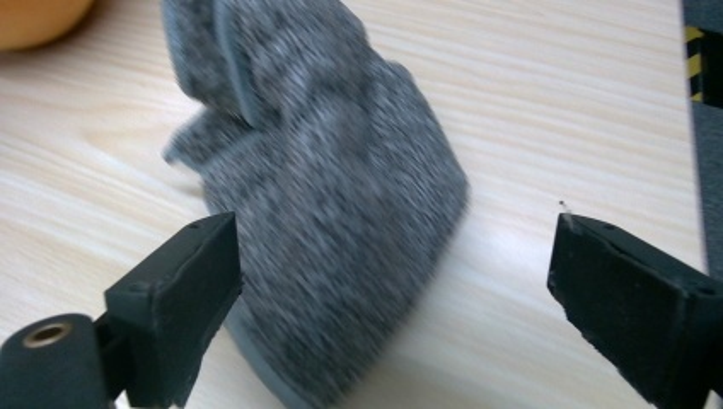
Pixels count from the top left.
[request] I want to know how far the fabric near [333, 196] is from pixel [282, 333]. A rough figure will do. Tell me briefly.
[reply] Approximately 0.05 meters.
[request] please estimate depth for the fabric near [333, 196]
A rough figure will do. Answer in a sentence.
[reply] The depth is 0.12 meters.
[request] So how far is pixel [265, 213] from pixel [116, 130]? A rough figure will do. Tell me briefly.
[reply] roughly 0.12 meters
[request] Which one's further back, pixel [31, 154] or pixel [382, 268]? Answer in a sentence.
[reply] Pixel [31, 154] is deeper.
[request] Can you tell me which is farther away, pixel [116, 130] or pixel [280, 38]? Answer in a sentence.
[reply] Pixel [116, 130] sits farther back.
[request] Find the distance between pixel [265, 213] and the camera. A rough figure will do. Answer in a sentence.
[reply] The depth is 0.13 meters.
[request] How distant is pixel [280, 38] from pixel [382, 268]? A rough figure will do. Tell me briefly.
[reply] 0.09 meters
